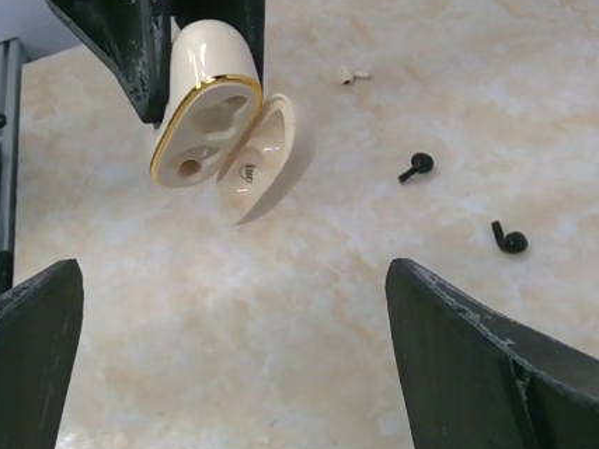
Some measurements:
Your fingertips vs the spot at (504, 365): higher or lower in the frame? Higher
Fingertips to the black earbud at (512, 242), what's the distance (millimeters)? About 328 millimeters
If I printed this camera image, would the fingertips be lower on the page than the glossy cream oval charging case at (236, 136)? Yes
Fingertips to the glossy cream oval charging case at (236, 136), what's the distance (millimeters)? About 43 millimeters
